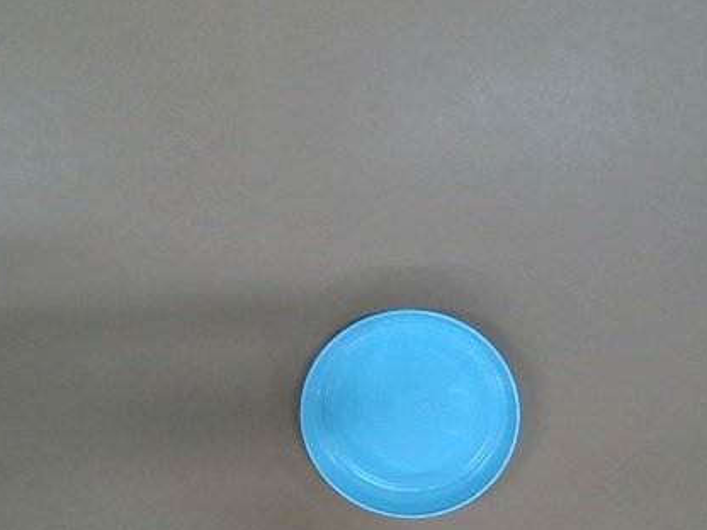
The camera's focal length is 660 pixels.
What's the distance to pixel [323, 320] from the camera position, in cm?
Pixel [323, 320] sits about 60.4 cm away.
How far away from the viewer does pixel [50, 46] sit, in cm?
59.9 cm from the camera.
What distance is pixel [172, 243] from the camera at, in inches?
Close to 24.0 in.
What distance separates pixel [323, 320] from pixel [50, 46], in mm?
It comes to 335 mm.
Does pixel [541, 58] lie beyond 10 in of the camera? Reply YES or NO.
YES
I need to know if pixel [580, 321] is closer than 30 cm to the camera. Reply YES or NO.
NO
